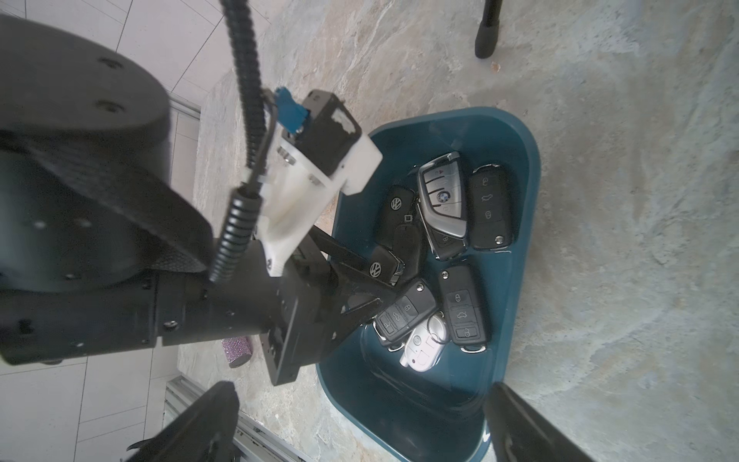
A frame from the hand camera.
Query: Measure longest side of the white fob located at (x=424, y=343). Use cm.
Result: At full length, the white fob located at (x=424, y=343) measures close to 6.1 centimeters.
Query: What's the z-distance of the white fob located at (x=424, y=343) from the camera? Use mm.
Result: The distance from the camera to the white fob located at (x=424, y=343) is 247 millimeters.
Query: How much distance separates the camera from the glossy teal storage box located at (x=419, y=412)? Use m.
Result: Looking through the camera, the glossy teal storage box located at (x=419, y=412) is about 0.240 meters away.
